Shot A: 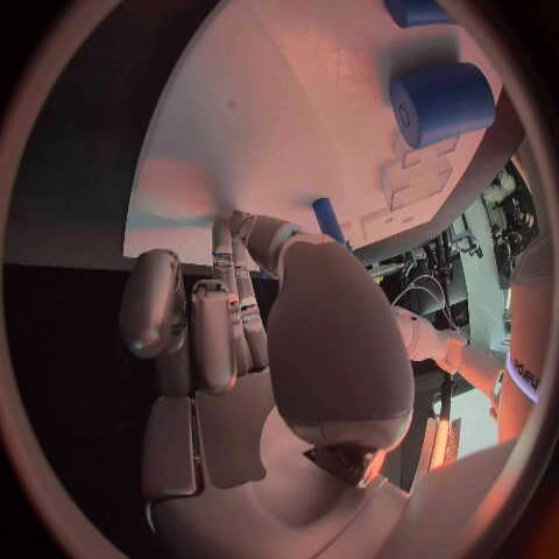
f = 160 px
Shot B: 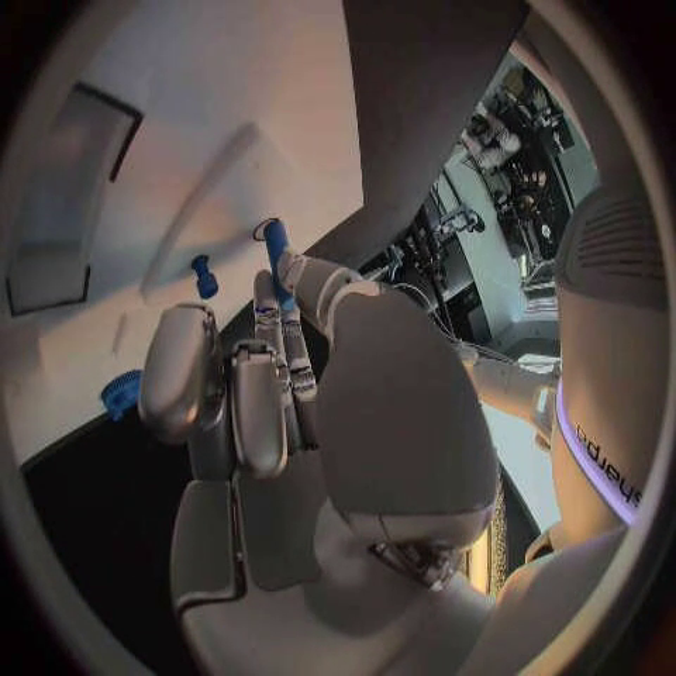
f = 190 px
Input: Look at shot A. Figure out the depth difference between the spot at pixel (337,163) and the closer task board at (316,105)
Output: 4.2 centimeters
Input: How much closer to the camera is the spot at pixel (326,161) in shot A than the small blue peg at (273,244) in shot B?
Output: 2.8 centimeters
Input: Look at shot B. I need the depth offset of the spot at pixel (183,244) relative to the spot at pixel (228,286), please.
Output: -8.2 centimeters
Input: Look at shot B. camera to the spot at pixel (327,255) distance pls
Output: 30.3 centimeters
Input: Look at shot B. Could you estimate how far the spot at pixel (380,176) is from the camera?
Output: 17.3 centimeters
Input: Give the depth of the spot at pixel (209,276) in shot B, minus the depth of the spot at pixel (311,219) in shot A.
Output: -7.8 centimeters
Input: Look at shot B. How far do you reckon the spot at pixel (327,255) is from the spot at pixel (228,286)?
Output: 17.9 centimeters
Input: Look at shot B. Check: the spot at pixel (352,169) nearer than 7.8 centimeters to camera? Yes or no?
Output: no
